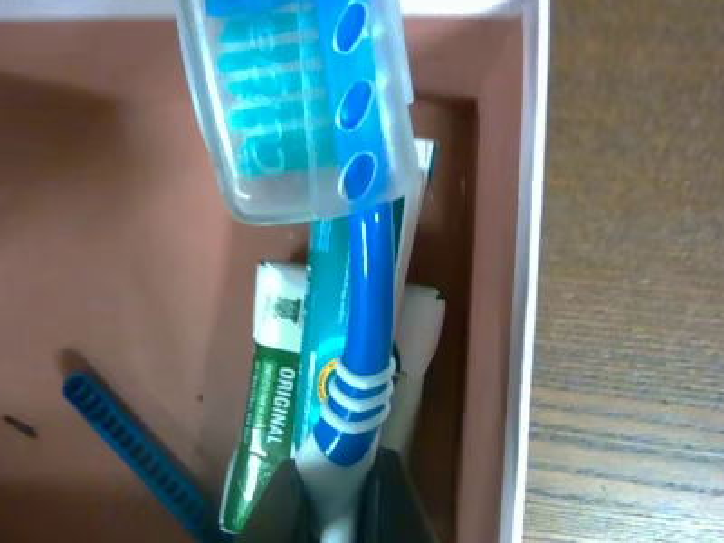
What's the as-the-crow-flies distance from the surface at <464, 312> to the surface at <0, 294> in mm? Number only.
169

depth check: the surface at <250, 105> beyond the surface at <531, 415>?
no

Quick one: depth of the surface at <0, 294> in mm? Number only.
208

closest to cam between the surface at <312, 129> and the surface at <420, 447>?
surface at <312, 129>

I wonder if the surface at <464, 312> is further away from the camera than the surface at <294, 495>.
yes

